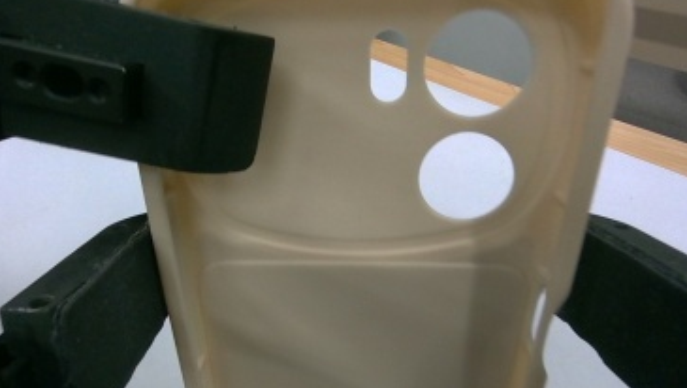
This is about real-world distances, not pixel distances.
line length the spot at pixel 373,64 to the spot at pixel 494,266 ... 46 centimeters.
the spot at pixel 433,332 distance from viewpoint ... 8 centimeters.
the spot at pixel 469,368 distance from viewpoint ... 9 centimeters.
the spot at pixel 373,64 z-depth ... 50 centimeters.
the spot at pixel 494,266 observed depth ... 8 centimeters.
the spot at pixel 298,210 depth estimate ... 8 centimeters.
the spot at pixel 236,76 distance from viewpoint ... 5 centimeters.
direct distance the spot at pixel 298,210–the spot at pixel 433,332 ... 4 centimeters.
